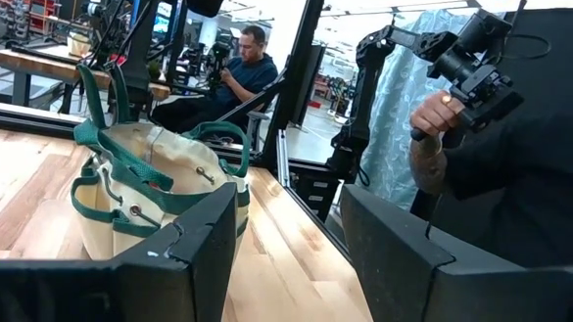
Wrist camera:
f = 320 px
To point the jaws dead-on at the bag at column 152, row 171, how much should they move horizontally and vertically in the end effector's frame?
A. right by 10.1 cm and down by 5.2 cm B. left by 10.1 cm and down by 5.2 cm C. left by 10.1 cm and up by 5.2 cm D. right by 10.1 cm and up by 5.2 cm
B
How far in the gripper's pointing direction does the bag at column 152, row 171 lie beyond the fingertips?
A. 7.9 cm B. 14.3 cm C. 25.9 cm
B
